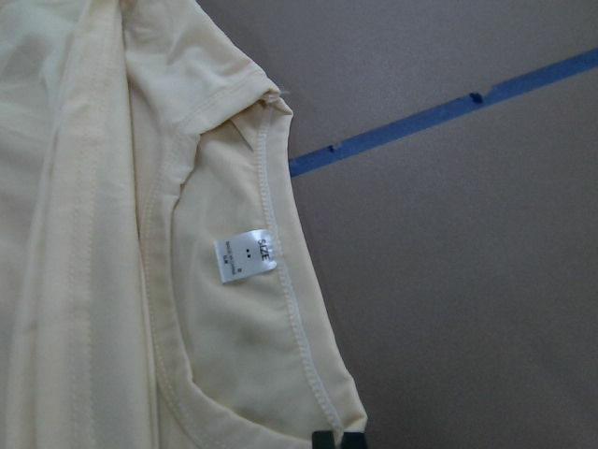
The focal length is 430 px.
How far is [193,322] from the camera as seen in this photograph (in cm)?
19.3

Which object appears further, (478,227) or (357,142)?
(357,142)

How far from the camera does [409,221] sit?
19.5 centimetres

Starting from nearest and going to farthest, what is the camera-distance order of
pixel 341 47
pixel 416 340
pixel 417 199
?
pixel 416 340 < pixel 417 199 < pixel 341 47

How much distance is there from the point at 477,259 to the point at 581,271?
0.130ft

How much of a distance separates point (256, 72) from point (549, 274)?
0.17m

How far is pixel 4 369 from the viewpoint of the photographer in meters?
0.20

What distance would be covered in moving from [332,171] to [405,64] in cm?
7.3

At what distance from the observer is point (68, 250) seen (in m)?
0.20

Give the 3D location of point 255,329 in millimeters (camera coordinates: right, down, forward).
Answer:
(-19, 46, 186)

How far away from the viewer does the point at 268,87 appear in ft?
0.71

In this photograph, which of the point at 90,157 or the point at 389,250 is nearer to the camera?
the point at 389,250

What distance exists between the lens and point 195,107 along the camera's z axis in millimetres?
219

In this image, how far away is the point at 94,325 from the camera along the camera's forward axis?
185 millimetres

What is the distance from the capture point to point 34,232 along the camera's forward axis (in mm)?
209

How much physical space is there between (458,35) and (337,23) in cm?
6.7

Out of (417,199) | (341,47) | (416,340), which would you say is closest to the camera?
(416,340)

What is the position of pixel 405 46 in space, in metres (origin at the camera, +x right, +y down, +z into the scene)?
(0.057, -0.095, 0.233)

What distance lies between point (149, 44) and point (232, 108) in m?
0.09

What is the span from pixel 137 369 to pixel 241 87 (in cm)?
14.0

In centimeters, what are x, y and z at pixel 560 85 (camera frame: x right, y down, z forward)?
(12.5, -6.6, 20.8)

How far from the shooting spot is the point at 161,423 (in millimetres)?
178
